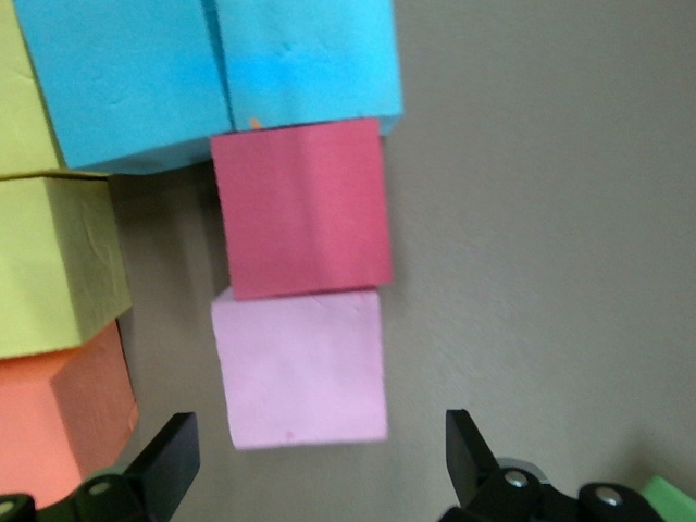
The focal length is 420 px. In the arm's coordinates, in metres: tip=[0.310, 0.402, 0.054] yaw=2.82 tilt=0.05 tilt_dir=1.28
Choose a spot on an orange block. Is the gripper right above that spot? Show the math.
Orange block: at (66, 418)
Spot straight below the gripper: (322, 412)
Error right in the picture ≈ -0.101 m
Error up in the picture ≈ 0.000 m
Picture right, in the arm's axes = (cos(yaw), sin(yaw)) = (cos(2.82), sin(2.82)) = (-0.949, 0.316)
Picture up, in the arm's axes = (-sin(yaw), cos(yaw)) = (-0.316, -0.949)
Move = error right × picture right + error up × picture up = -0.101 × (-0.949, 0.316) + 0.000 × (-0.316, -0.949) = (0.096, -0.032) m
New position = tip + move = (0.310, 0.402) + (0.096, -0.032) = (0.406, 0.370) m
Length of the move = √(0.096² + (-0.032)²) = 0.101 m
Lined up (within 0.02 m)? 0.101 ≥ 0.02, so no
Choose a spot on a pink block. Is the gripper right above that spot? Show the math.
Pink block: at (298, 364)
Spot straight below the gripper: (322, 412)
Error right in the picture ≈ -0.009 m
Error up in the picture ≈ 0.020 m
Picture right, in the arm's axes = (cos(yaw), sin(yaw)) = (cos(2.82), sin(2.82)) = (-0.949, 0.316)
Picture up, in the arm's axes = (-sin(yaw), cos(yaw)) = (-0.316, -0.949)
Move = error right × picture right + error up × picture up = -0.009 × (-0.949, 0.316) + 0.020 × (-0.316, -0.949) = (0.002, -0.022) m
New position = tip + move = (0.310, 0.402) + (0.002, -0.022) = (0.312, 0.380) m
Length of the move = √(0.002² + (-0.022)²) = 0.022 m
Lined up (within 0.02 m)? 0.022 ≥ 0.02, so no
